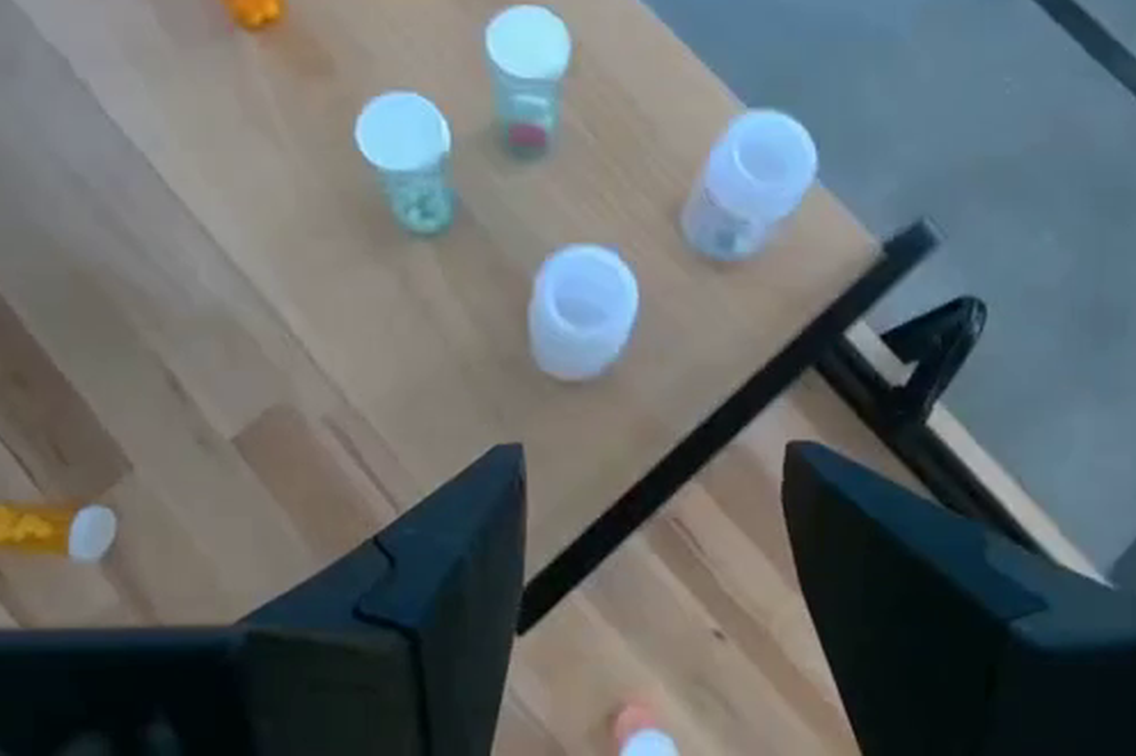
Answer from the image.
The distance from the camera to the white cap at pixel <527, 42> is 23.4 cm.
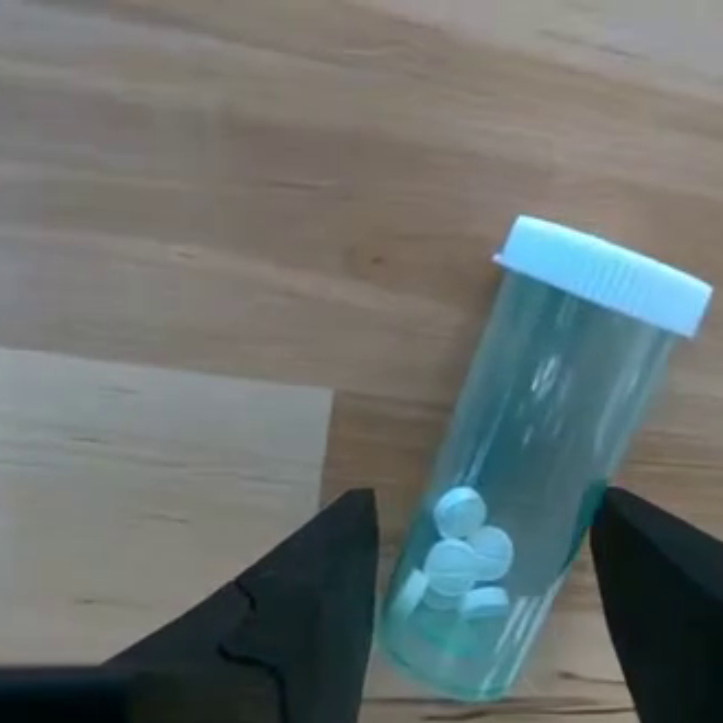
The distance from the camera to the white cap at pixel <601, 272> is 9.0 cm.
